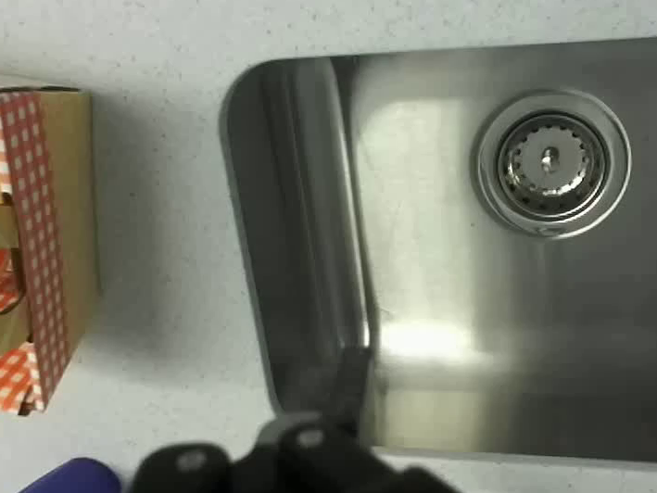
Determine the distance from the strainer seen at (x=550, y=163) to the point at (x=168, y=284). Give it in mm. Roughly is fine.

Approximately 299 millimetres

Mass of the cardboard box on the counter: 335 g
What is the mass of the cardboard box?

335 g

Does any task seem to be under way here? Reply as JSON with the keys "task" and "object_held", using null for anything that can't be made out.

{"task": null, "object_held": null}

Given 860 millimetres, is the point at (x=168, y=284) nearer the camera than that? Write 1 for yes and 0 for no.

1

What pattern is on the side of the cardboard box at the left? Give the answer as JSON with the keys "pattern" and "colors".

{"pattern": "checked gingham", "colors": ["red", "white"]}

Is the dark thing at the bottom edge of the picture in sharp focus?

No, it looks blurry.

